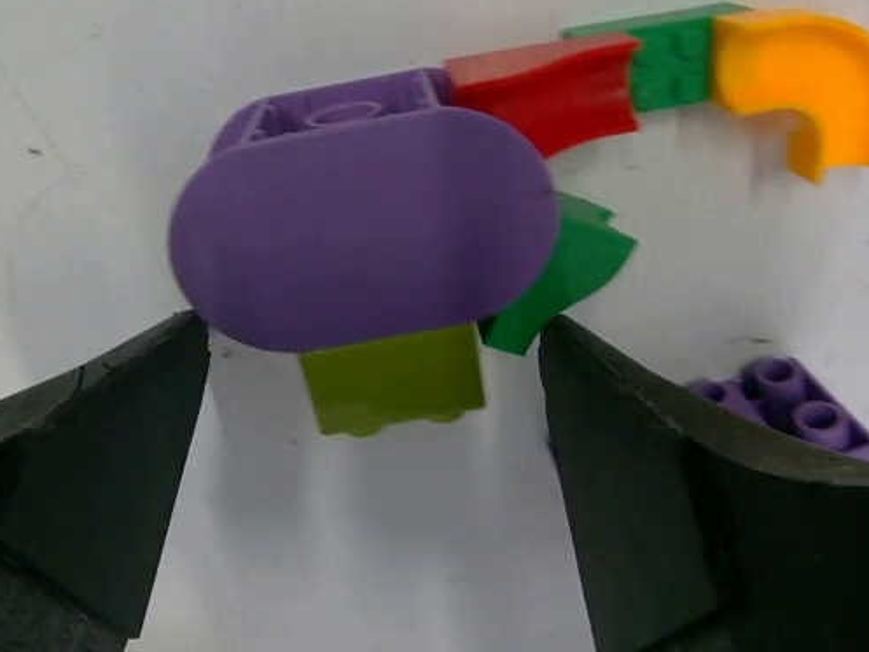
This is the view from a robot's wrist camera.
Relative to the gripper, which way, right or left in the camera view, is the studded green brick at x=670, y=72's sideways misalignment?
right
If the camera pans steadily, which direction, left or right, makes the studded green brick at x=670, y=72 drop out of view soonest?
left
